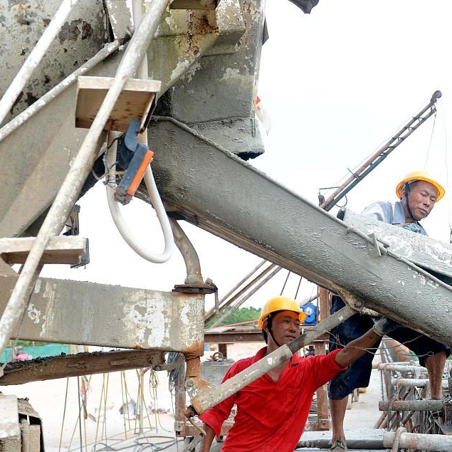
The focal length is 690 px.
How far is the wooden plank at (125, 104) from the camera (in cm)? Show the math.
Opposite edges: (76, 83), (160, 88)
Physical size ≈ 29.6 cm
Apparent size = √((160 - 76)² + (88 - 83)²) = 84 px
Distance = focal length · physical size / apparent size = 690 · 29.6 / 84 = 243.1 cm
